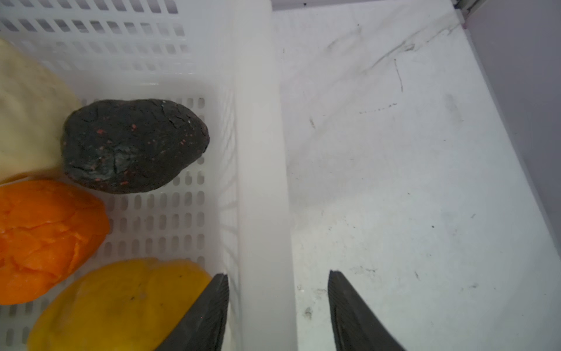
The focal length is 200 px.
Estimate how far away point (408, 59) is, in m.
0.220
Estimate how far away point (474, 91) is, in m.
0.222
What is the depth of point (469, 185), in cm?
19.9
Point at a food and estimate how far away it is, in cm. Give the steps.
Location: (133, 145)
Edge pixels: (134, 100), (136, 192)
Apparent size = √((136 − 134)² + (192 − 100)²) = 92 px
Actual size ≈ 5.0 cm
Distance from the camera = focal length × actual size ÷ apparent size = 200 × 5.0 ÷ 92 = 10.9 cm
